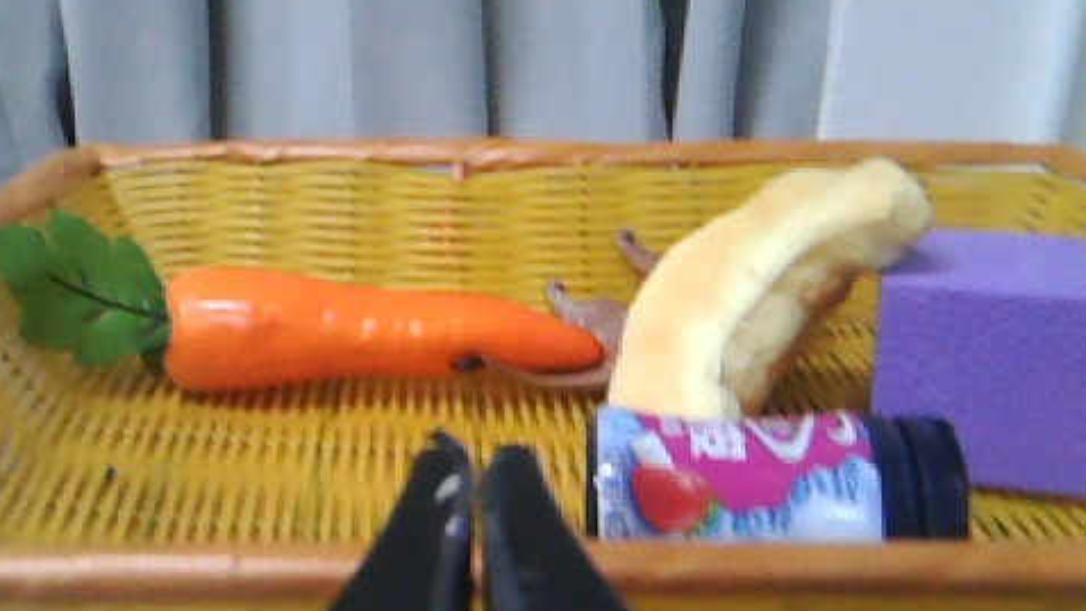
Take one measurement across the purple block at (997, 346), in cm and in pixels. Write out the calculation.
Actual span: about 7.8 cm
Edges: (985, 486), (1008, 230)
Span in the image = sqrt((1008 - 985)^2 + (486 - 230)^2) = 257 px
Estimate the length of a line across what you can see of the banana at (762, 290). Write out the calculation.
Actual span: about 4.7 cm
Edges: (698, 230), (804, 330)
Span in the image = sqrt((804 - 698)^2 + (330 - 230)^2) = 146 px
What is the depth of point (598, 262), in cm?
43.2
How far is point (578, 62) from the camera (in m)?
0.63
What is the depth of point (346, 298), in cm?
35.8
